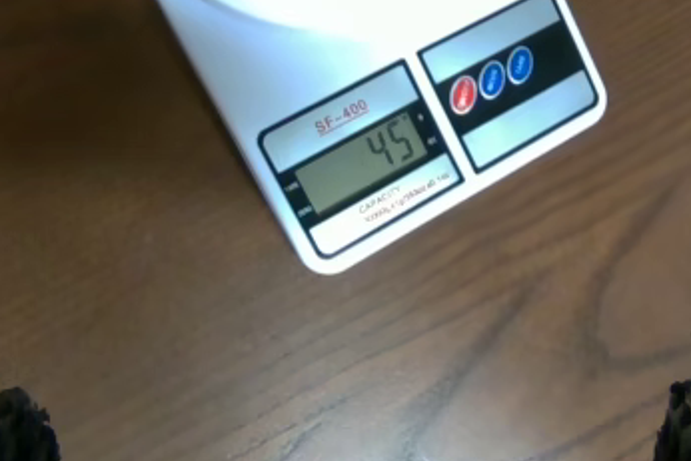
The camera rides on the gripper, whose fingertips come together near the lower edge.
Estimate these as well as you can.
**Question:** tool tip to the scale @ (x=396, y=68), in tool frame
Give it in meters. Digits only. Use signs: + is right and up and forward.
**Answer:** [+0.015, +0.009, +0.185]

